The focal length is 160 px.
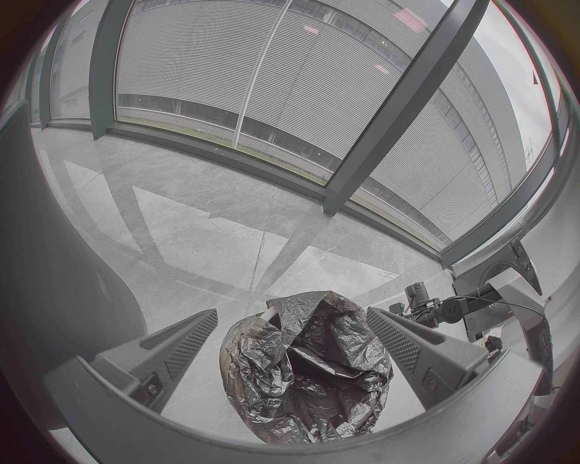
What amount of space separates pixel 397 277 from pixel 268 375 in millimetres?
873

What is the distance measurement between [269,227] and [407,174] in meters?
0.80

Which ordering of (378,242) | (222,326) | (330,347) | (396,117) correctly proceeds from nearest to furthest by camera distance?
(330,347) < (222,326) < (396,117) < (378,242)

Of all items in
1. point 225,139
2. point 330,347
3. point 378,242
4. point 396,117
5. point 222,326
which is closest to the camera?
point 330,347

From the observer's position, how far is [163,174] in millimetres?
515

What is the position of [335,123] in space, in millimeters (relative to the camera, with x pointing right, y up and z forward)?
(202, 483, 590)

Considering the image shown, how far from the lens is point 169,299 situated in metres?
0.31

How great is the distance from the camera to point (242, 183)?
672 mm

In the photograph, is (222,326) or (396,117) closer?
(222,326)

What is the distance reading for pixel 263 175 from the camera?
74.2 centimetres

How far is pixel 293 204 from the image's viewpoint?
0.73 meters

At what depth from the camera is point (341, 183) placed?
2.269ft

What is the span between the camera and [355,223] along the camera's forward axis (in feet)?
2.86

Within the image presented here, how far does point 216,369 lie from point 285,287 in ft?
0.97

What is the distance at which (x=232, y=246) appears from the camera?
481mm

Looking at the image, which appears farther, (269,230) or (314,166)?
(314,166)

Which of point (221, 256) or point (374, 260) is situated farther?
point (374, 260)

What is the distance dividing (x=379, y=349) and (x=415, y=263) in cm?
107.6

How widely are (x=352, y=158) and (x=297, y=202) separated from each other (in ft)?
1.09

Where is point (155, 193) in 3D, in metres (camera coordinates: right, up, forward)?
(-0.495, 0.144, 0.456)

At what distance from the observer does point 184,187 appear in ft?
1.73

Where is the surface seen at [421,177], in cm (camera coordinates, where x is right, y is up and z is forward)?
(76.1, 31.6, 71.0)

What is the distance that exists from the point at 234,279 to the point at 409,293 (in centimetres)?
47.2
